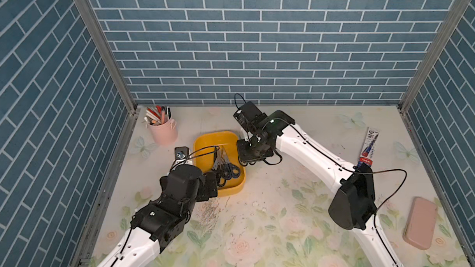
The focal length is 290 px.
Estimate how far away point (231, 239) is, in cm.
87.5
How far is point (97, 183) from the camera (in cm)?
102.2
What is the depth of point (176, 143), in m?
1.11
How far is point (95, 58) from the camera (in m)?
1.00
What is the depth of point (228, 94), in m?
1.23
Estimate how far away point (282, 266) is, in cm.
82.7
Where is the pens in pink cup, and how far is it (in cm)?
(158, 115), 106.4 cm
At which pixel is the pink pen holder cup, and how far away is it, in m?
(165, 134), 1.071 m
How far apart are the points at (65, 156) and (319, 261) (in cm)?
80.4
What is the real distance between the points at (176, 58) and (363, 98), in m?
0.81
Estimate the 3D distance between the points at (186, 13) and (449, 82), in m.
0.93
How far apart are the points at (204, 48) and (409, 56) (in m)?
0.78
